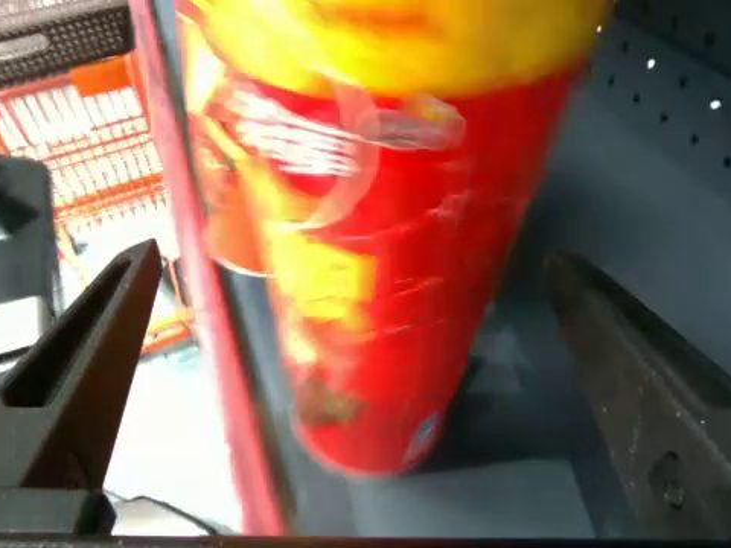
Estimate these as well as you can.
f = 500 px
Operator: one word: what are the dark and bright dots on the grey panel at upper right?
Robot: Holes
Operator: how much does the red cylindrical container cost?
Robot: Can't tell its price from the photo.
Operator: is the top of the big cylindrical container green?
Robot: No, it's yellow.
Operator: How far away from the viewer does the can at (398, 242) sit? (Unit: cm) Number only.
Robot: 9.2
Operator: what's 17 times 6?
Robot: 17 times 6 is 102.
